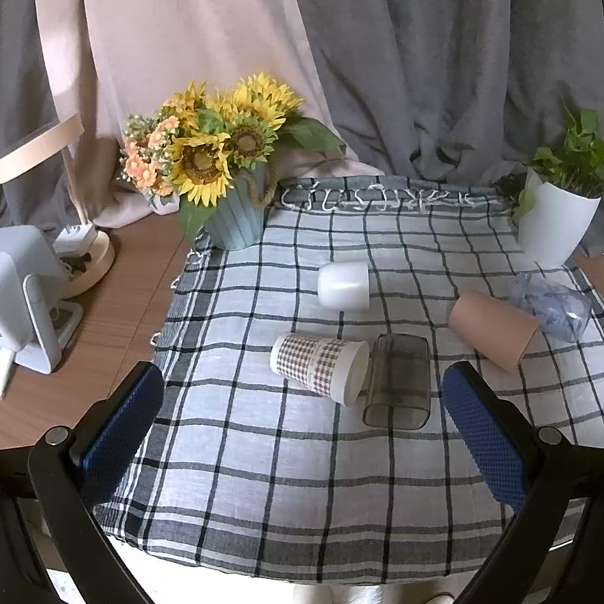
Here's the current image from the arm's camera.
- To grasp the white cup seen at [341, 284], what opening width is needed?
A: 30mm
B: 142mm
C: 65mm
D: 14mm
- C
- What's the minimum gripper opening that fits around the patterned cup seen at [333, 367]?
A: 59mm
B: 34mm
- A
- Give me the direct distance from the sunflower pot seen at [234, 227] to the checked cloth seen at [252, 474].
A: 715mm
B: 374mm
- B
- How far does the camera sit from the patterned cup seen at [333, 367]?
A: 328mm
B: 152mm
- A
